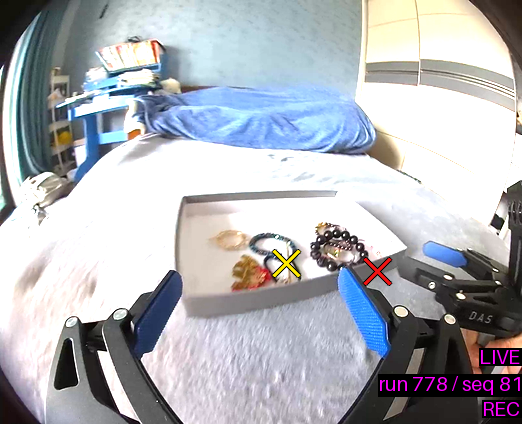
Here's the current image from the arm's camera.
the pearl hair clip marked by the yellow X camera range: 23.3 cm
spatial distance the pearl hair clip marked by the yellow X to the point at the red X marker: 12.1 cm
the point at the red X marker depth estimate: 21.9 cm
